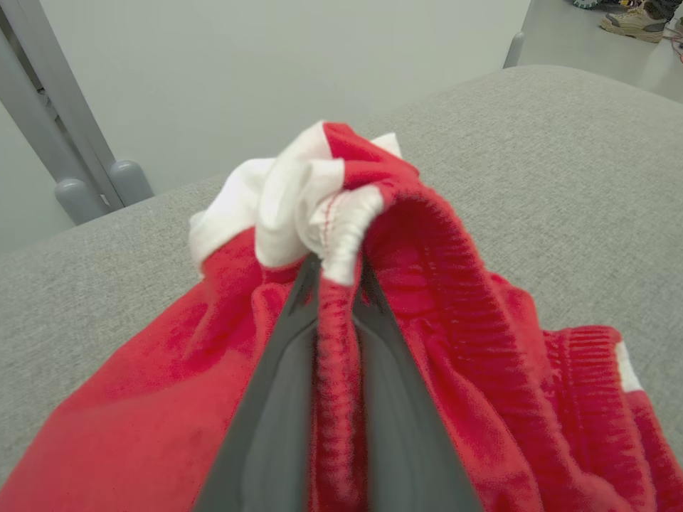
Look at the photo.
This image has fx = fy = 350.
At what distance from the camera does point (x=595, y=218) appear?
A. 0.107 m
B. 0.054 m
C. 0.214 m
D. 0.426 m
C. 0.214 m
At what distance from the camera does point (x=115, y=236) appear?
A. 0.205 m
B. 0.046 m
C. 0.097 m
A. 0.205 m
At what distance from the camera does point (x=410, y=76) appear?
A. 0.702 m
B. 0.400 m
A. 0.702 m
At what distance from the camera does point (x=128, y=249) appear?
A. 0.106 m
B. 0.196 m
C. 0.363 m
B. 0.196 m
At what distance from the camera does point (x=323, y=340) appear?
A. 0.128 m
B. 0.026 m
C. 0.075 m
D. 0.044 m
C. 0.075 m
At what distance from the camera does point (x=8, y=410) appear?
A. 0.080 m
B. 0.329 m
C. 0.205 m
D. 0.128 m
D. 0.128 m
